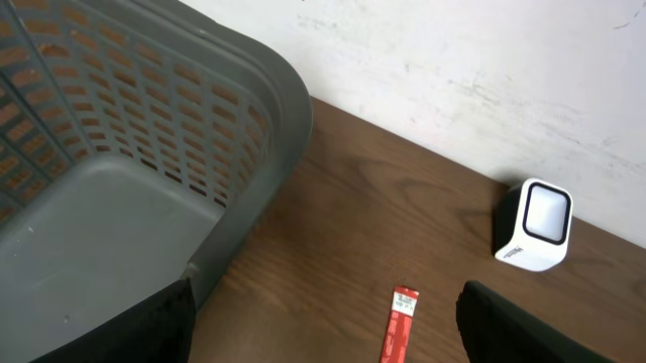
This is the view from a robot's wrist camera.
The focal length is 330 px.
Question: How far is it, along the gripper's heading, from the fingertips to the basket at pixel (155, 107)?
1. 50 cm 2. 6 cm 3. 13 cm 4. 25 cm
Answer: 4. 25 cm

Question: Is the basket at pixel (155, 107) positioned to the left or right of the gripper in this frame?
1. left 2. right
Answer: 1. left

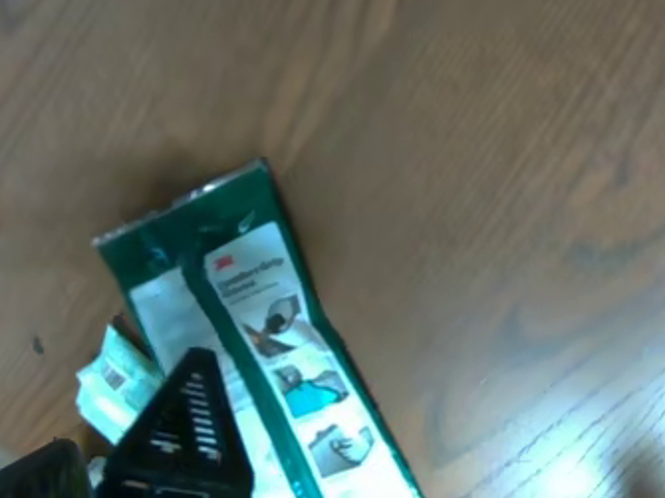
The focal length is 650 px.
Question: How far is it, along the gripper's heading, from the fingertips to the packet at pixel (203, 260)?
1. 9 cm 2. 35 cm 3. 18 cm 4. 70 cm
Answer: 2. 35 cm

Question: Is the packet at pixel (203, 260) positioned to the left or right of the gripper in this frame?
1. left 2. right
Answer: 1. left

